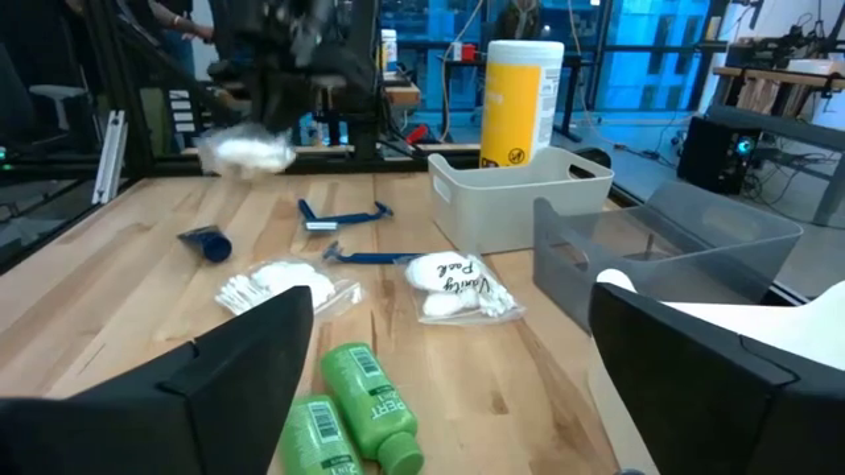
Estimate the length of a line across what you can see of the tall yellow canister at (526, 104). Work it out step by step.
Actual span: about 10.1 cm
Edge pixels: (485, 102), (555, 107)
Span in pixels = sqrt((555 - 485)^2 + (107 - 102)^2) = 70 px
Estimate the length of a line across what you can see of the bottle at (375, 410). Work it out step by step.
Actual span: about 3.4 cm
Edge pixels: (348, 424), (401, 398)
Span in pixels = sqrt((401 - 348)^2 + (424 - 398)^2) = 59 px
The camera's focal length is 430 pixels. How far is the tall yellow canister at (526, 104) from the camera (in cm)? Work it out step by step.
Distance = focal length * actual span / span in pixels = 430 * 10.1 / 70 = 62.0 cm
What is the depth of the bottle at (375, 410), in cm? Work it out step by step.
Distance = focal length * actual span / span in pixels = 430 * 3.4 / 59 = 24.8 cm
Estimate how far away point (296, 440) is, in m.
0.234
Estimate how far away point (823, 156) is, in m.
2.997
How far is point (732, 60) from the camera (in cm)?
347.9
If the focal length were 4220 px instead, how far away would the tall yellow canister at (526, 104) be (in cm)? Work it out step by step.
Distance = focal length * actual span / span in pixels = 4220 * 10.1 / 70 = 608.9 cm
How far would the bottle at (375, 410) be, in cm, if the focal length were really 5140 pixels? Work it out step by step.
Distance = focal length * actual span / span in pixels = 5140 * 3.4 / 59 = 296.2 cm
